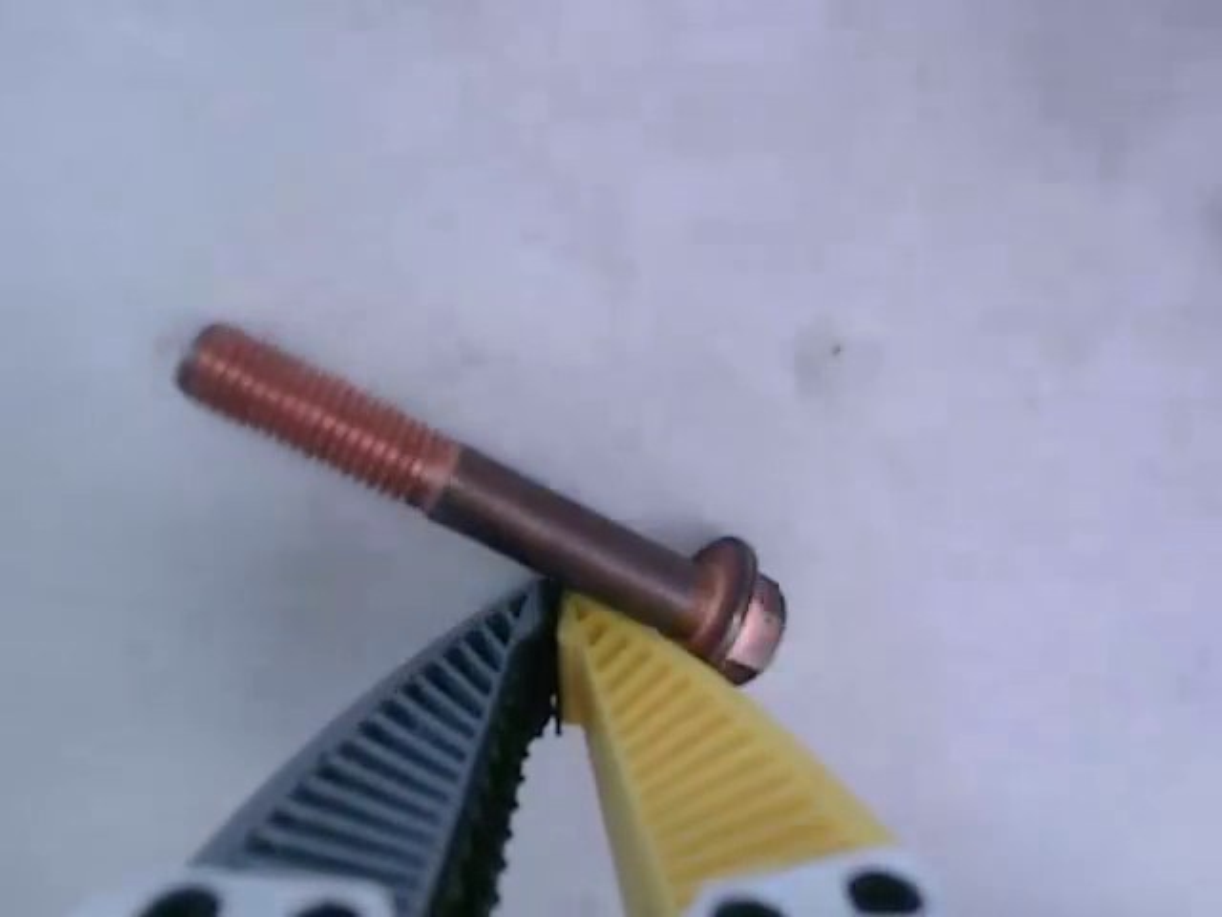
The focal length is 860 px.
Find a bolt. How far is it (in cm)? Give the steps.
Pixel: (478, 499)
Edges: (200, 330), (779, 633)
Size in the image = sqrt((779 - 200)^2 + (633 - 330)^2) = 653 px
Actual size ≈ 8.7 cm
Depth = focal length * actual size / size in the image = 860 * 8.7 / 653 = 11.5 cm
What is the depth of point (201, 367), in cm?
10.1
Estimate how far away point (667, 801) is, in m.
0.091
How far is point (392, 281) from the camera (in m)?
0.101
